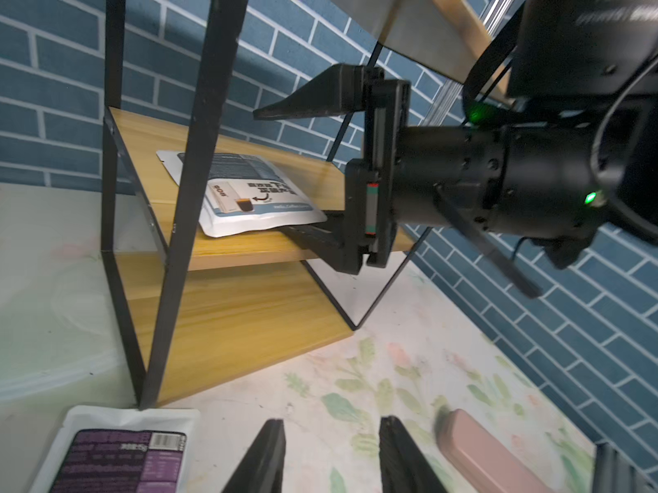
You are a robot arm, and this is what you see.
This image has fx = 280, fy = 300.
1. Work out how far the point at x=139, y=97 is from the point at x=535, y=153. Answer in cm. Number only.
48.6
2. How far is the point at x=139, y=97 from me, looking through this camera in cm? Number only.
40.8
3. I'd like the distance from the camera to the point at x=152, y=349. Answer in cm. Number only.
19.4
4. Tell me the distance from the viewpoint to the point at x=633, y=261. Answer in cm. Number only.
50.5
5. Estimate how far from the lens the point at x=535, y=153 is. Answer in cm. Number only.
12.3
